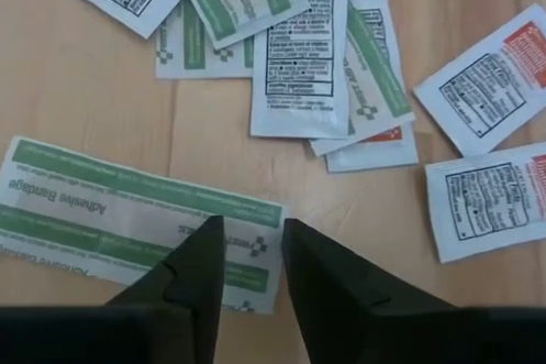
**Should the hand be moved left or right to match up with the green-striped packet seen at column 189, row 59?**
Left

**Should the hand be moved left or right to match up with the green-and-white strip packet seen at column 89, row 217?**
Left

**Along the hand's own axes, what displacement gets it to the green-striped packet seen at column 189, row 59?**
Left 2.0 cm, up 4.9 cm, forward 1.6 cm

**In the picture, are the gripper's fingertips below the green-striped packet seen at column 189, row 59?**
Yes

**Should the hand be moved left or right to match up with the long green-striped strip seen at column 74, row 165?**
Left

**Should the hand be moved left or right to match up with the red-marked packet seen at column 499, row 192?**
Right

